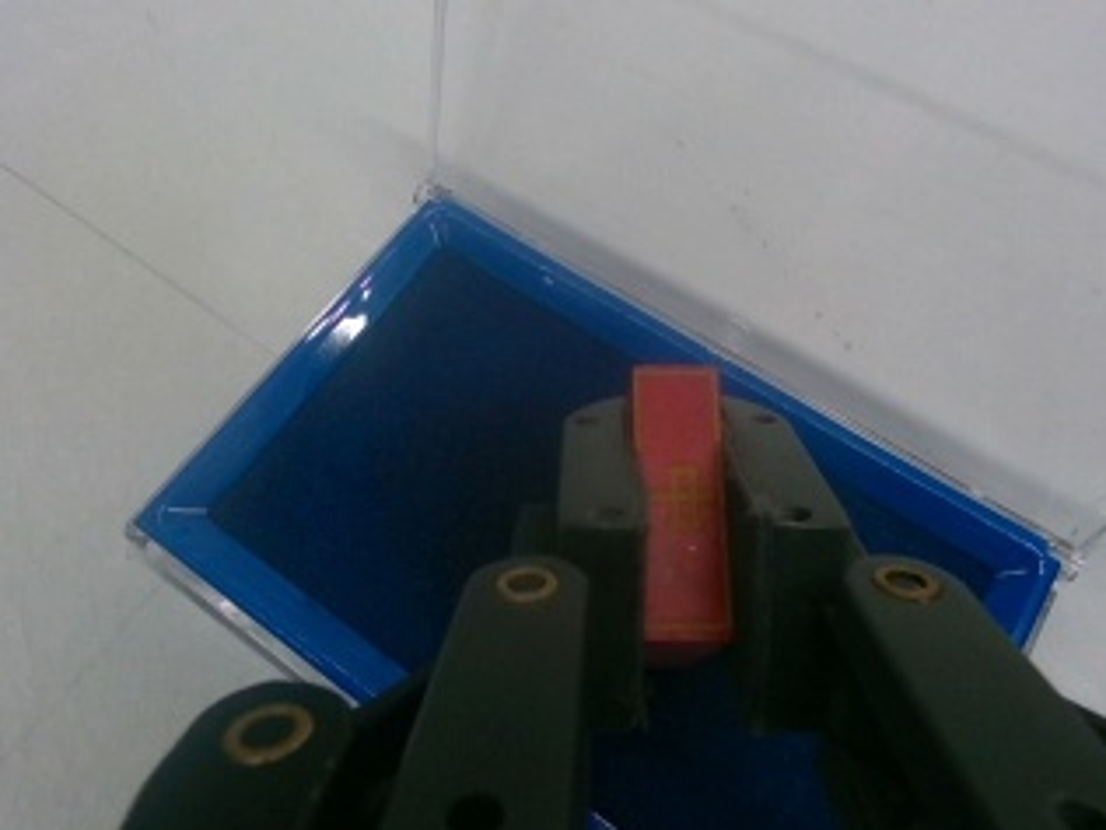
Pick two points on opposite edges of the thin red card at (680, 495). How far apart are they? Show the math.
Actual span ≈ 3.5 cm
Edges: (674, 364), (687, 648)
Apparent span = √((687 - 674)² + (648 - 364)²) = 284 px
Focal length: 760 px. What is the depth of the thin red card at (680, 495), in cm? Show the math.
Depth = focal length · actual span / apparent span = 760 · 3.5 / 284 = 9.4 cm
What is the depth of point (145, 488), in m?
0.15
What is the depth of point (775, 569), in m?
0.07
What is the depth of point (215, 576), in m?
0.12
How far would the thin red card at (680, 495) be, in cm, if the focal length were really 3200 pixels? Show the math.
Depth = focal length · actual span / apparent span = 3200 · 3.5 / 284 = 39.4 cm
